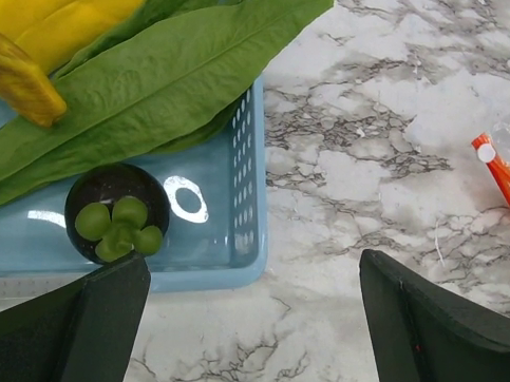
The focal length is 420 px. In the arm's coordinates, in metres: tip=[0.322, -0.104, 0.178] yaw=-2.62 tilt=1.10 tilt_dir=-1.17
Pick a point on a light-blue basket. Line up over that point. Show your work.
Light-blue basket: pixel (213, 249)
Spot straight below the gripper: (225, 273)
Gap right in the image ≈ 0.000 m
Gap up in the image ≈ 0.022 m
Image right, in the arm's axes = (cos(yaw), sin(yaw)) = (cos(-2.62), sin(-2.62)) = (-0.867, -0.498)
Image up, in the arm's axes = (-sin(yaw), cos(yaw)) = (0.498, -0.867)
Move = gap right × image right + gap up × image up = 0.000 × (-0.867, -0.498) + 0.022 × (0.498, -0.867) = (0.011, -0.019) m
New position = tip + move = (0.322, -0.104) + (0.011, -0.019) = (0.333, -0.123) m
Distance to move = √(0.011² + (-0.019)²) = 0.022 m
Already lined up (within 0.02 m)? 0.022 ≥ 0.02, so no
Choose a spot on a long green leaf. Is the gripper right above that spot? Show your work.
Long green leaf: pixel (153, 89)
Spot straight below the gripper: (225, 273)
Gap right in the image ≈ -0.044 m
Gap up in the image ≈ 0.107 m
Image right, in the arm's axes = (cos(yaw), sin(yaw)) = (cos(-2.62), sin(-2.62)) = (-0.867, -0.498)
Image up, in the arm's axes = (-sin(yaw), cos(yaw)) = (0.498, -0.867)
Move = gap right × image right + gap up × image up = -0.044 × (-0.867, -0.498) + 0.107 × (0.498, -0.867) = (0.091, -0.071) m
New position = tip + move = (0.322, -0.104) + (0.091, -0.071) = (0.413, -0.175) m
Distance to move = √(0.091² + (-0.071)²) = 0.115 m
Lined up (within 0.02 m)? 0.115 ≥ 0.02, so no
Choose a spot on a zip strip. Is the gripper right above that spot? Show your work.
Zip strip: pixel (505, 175)
Spot straight below the gripper: (225, 273)
Gap right in the image ≈ 0.235 m
Gap up in the image ≈ 0.083 m
Image right, in the arm's axes = (cos(yaw), sin(yaw)) = (cos(-2.62), sin(-2.62)) = (-0.867, -0.498)
Image up, in the arm's axes = (-sin(yaw), cos(yaw)) = (0.498, -0.867)
Move = gap right × image right + gap up × image up = 0.235 × (-0.867, -0.498) + 0.083 × (0.498, -0.867) = (-0.162, -0.189) m
New position = tip + move = (0.322, -0.104) + (-0.162, -0.189) = (0.160, -0.293) m
Distance to move = √((-0.162)² + (-0.189)²) = 0.249 m
Lined up (within 0.02 m)? 0.249 ≥ 0.02, so no
